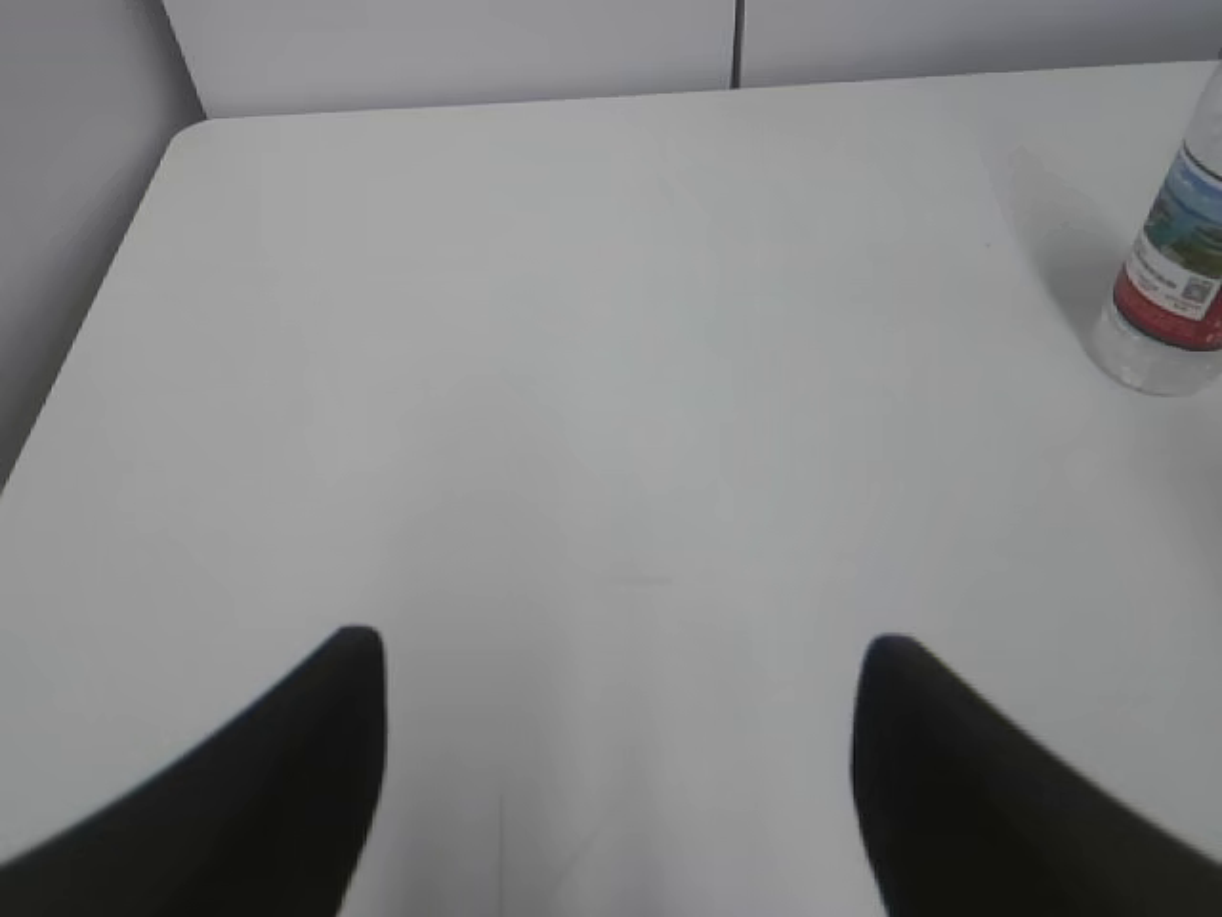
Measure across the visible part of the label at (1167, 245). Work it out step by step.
Actual size: about 7.6 cm
Endpoints: (1167, 176), (1167, 342)
Apparent size = 342 - 176 = 166 px
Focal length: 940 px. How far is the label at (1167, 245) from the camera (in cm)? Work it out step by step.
Distance = focal length * actual size / apparent size = 940 * 7.6 / 166 = 43.0 cm
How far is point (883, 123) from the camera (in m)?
0.64
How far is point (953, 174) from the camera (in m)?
0.60
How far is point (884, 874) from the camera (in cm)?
10.8
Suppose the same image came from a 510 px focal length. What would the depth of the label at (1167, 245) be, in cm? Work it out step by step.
Distance = focal length * actual size / apparent size = 510 * 7.6 / 166 = 23.3 cm
